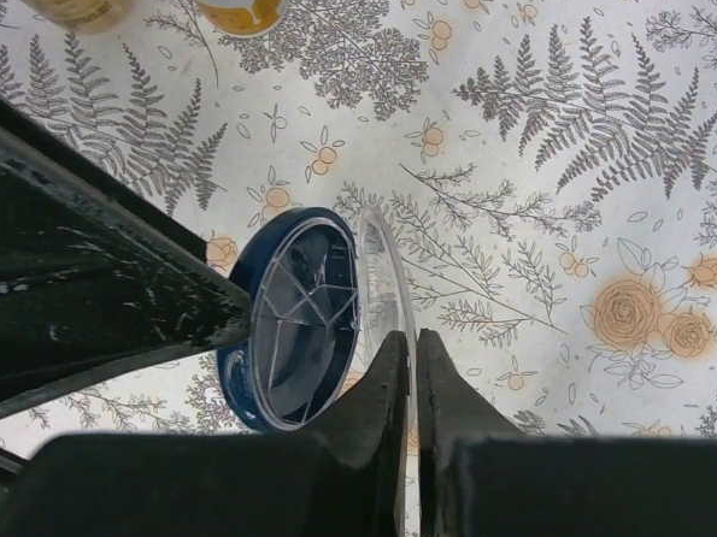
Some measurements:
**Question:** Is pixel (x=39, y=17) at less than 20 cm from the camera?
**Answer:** No

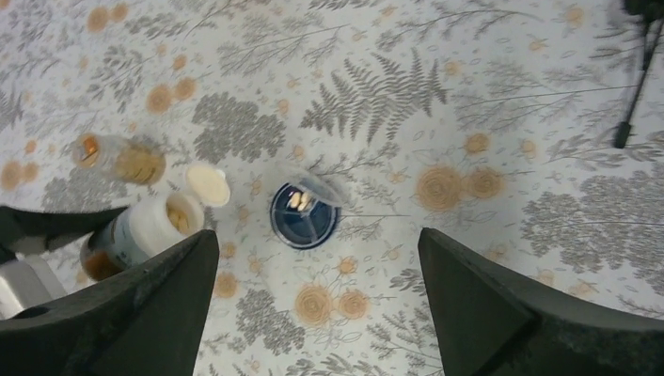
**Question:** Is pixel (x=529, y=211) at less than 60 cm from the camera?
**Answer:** Yes

